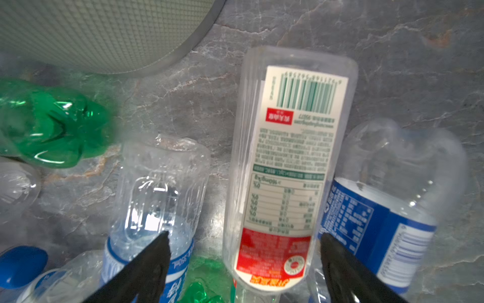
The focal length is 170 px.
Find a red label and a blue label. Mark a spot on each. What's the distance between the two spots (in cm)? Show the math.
Red label: at (278, 116), depth ≈ 8.3 cm
Blue label: at (387, 240), depth ≈ 9.4 cm
Gap in the image plane ≈ 8.8 cm
Depth gap = 9.4 - 8.3 = 1.1 cm
Straight-line distance = √(gap in the image plane² + depth gap²) = √(8.8² + 1.1²) = 8.9 cm
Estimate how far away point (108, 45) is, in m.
0.107
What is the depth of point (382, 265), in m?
0.095
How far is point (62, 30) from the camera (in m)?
0.085
